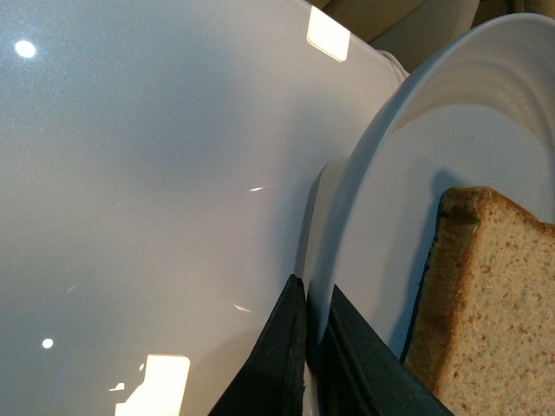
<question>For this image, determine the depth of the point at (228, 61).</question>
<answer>roughly 431 millimeters</answer>
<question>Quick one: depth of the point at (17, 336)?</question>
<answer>roughly 298 millimeters</answer>
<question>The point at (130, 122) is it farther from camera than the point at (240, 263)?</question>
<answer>no</answer>
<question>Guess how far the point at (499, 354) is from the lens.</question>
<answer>roughly 133 millimeters</answer>
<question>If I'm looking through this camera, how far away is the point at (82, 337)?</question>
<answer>roughly 324 millimeters</answer>
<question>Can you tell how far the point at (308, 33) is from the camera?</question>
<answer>roughly 505 millimeters</answer>
